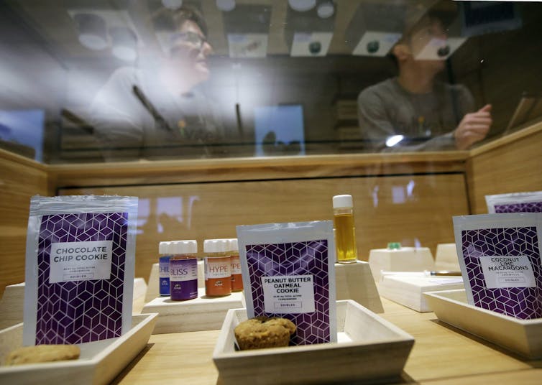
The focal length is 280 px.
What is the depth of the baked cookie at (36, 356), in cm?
35.2
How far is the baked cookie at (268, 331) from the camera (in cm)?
38.8
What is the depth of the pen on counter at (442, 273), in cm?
77.2
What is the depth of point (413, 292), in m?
0.683
